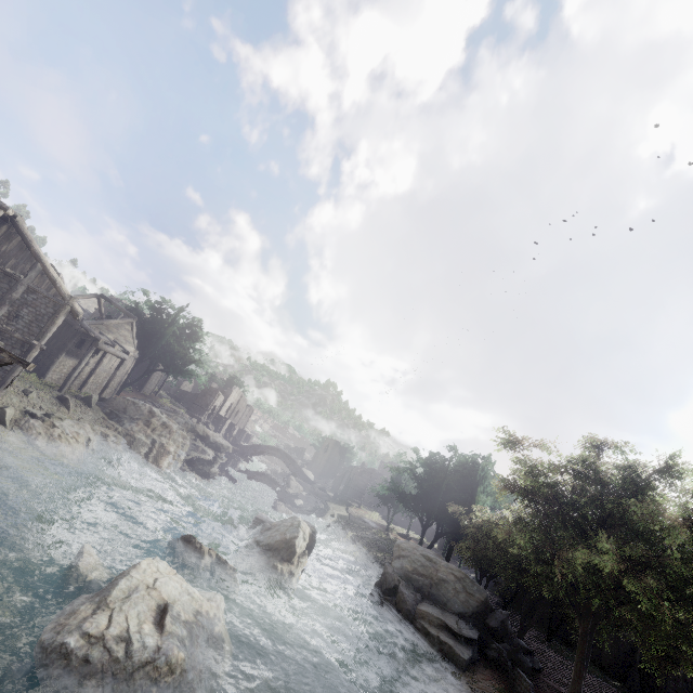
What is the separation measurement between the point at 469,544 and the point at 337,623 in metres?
11.5

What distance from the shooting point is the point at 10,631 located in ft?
28.9

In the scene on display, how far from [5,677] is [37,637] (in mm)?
1775

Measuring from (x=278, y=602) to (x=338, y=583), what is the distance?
7745mm

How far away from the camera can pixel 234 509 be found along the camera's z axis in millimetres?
25797

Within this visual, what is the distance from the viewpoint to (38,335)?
2111cm

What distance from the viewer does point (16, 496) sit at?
47.1 feet

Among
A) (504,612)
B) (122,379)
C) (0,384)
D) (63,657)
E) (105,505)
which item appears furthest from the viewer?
(122,379)

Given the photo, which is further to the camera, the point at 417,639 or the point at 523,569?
the point at 523,569

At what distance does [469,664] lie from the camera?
17.0m

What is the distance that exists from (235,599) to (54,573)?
7.28 meters

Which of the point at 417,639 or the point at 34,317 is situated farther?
the point at 34,317

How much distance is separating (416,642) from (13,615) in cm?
1770

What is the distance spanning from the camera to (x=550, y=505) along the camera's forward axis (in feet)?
61.4

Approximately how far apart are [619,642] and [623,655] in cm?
88

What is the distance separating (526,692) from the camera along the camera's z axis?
14.8 meters

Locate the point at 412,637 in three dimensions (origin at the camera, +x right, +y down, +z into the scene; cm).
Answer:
(356, 1581, 1884)

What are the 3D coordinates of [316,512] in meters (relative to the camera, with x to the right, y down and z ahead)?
(-3.90, 21.78, 45.41)

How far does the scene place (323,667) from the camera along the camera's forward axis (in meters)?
14.0

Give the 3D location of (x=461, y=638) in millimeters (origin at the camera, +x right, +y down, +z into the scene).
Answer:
(6110, 15462, 18359)

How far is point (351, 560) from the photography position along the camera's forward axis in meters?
29.3

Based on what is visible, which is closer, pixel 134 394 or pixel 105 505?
pixel 105 505

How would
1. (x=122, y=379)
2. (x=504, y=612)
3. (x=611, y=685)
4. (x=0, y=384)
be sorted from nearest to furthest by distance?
(x=0, y=384)
(x=504, y=612)
(x=611, y=685)
(x=122, y=379)
